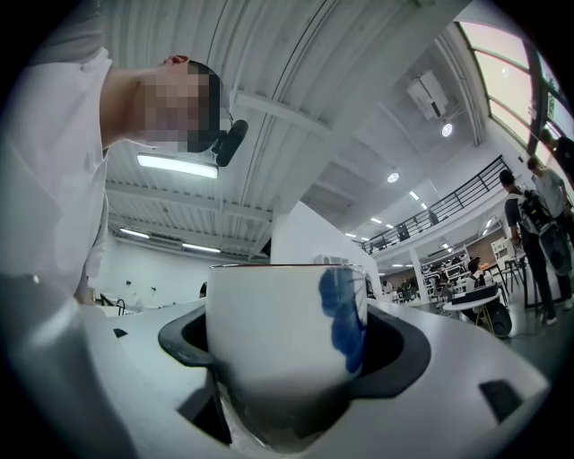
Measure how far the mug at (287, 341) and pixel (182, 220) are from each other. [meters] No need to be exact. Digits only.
4.1
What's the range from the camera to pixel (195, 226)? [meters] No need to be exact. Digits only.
3.3
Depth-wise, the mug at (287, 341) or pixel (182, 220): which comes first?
mug at (287, 341)
